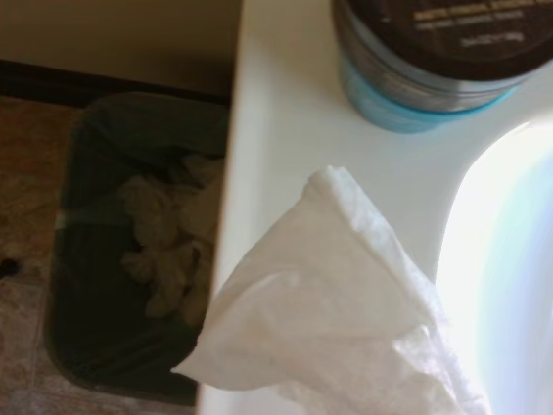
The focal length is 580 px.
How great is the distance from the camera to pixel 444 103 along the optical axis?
190mm

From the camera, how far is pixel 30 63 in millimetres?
1026

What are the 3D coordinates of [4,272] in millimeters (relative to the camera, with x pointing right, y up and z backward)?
(-497, -120, -1097)

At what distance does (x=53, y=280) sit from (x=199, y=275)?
0.797 ft

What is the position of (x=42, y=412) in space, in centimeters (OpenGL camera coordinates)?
(-44.1, -38.8, -112.5)

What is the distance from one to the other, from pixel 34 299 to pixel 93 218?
0.43 m

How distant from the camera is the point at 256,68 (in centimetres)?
27.1

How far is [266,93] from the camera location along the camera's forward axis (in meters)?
0.27

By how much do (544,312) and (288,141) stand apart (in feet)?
0.54

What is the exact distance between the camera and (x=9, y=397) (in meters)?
1.13

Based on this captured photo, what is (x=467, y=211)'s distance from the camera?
281 millimetres

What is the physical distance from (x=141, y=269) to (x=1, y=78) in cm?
46.4

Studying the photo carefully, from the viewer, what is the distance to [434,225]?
274mm

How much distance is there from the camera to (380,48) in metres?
0.17

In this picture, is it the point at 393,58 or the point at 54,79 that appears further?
the point at 54,79

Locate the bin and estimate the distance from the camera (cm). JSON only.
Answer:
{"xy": [120, 244], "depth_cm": 88.8}

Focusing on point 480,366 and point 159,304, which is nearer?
point 480,366

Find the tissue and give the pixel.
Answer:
(335, 322)

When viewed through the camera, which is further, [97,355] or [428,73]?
[97,355]
